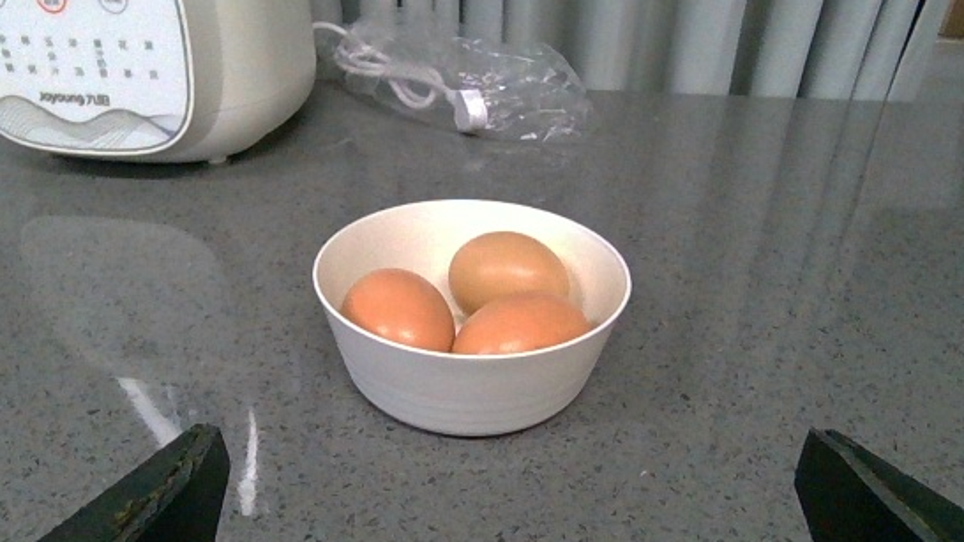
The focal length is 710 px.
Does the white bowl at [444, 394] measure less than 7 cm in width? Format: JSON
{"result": false}

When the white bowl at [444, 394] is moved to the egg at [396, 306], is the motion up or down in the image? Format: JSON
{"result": "up"}

